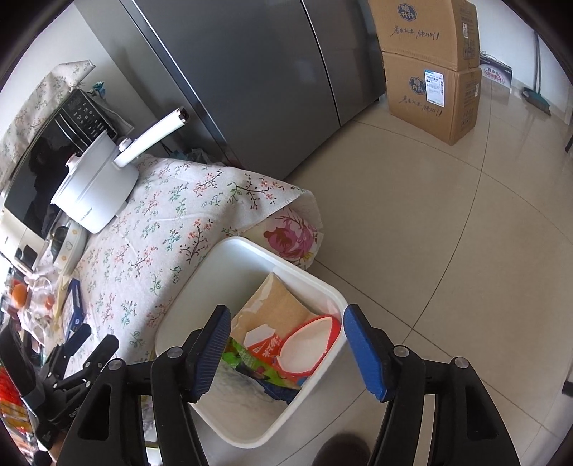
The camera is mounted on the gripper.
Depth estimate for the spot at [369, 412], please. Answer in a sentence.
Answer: The camera is 0.347 metres from the spot at [369, 412].
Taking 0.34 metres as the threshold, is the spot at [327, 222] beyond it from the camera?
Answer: Yes
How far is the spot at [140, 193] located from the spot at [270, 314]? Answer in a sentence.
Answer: It's about 0.401 metres.
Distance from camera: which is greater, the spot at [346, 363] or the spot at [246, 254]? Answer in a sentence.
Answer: The spot at [346, 363] lies farther out.
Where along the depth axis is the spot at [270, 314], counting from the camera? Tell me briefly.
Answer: 0.335 metres from the camera.
